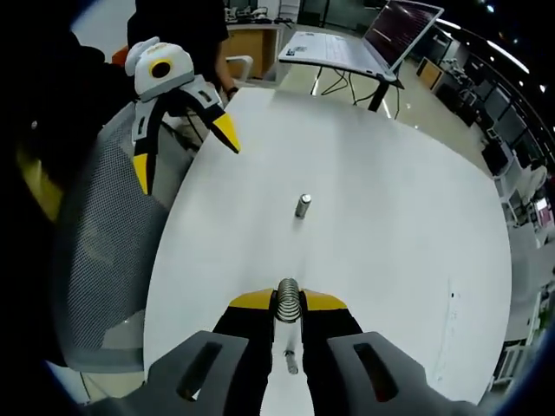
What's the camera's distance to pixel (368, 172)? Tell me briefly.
Around 0.338 metres.

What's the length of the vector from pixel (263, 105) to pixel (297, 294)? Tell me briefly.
~0.436 metres

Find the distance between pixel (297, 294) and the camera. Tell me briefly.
Approximately 0.112 metres.

